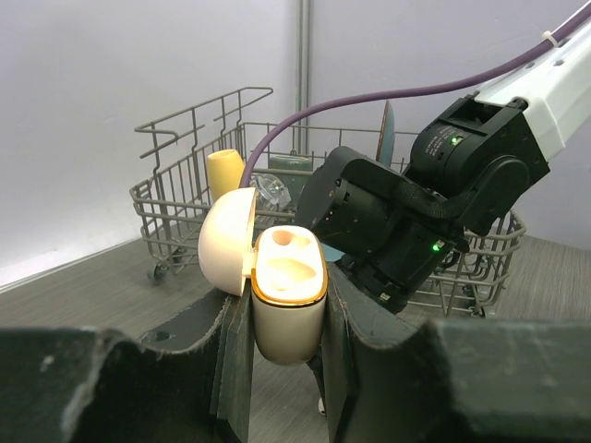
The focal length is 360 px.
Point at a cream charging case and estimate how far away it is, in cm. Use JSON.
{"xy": [283, 267], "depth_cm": 11.0}
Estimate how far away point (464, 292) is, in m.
0.500
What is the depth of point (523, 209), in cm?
74.9
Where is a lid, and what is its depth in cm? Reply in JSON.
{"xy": [228, 225], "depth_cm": 9.6}
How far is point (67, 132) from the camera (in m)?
0.583
